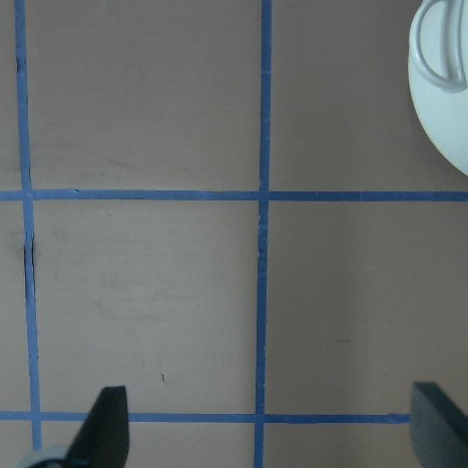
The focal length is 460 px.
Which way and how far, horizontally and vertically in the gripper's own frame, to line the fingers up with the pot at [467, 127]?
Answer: 17.3 centimetres right; 11.5 centimetres up.
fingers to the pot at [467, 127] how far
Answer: Approximately 29.8 centimetres.
